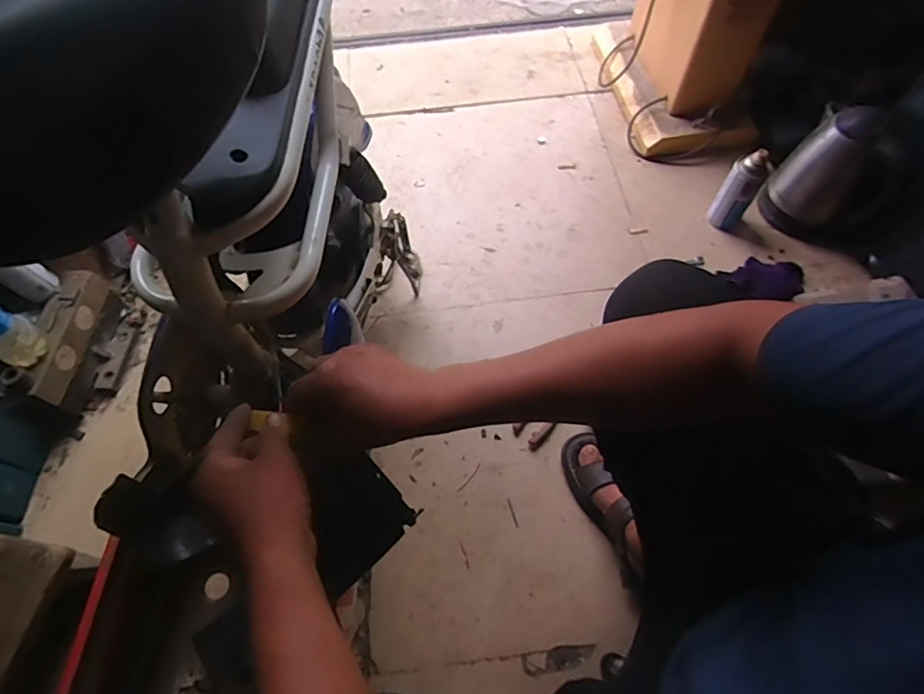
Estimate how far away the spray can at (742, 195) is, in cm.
104.3
